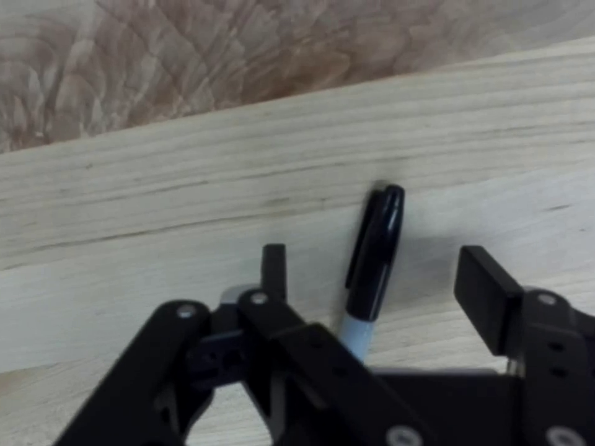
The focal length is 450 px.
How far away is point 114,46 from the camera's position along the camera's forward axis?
0.506 ft

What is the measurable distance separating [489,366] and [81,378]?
0.171m

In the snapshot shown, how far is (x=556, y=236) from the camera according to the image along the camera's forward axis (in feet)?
0.580

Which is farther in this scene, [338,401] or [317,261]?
[317,261]

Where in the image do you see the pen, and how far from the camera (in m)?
(372, 281), 0.168 m

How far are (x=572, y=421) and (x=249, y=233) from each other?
4.75 inches

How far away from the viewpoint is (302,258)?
0.176 meters

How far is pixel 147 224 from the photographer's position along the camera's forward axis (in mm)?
171

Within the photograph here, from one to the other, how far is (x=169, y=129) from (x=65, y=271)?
0.228 ft

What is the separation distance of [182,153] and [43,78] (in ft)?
0.175

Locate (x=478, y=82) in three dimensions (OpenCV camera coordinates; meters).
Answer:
(0.064, -0.050, 0.161)

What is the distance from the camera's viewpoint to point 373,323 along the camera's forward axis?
6.82 inches

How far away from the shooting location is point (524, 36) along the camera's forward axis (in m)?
0.157

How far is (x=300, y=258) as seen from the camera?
17.6cm

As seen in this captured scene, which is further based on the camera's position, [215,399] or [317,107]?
[215,399]

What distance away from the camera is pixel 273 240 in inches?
6.84

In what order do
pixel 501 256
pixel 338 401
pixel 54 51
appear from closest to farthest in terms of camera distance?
pixel 338 401, pixel 54 51, pixel 501 256

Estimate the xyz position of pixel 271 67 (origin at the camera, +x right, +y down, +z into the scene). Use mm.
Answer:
(-9, -54, 157)
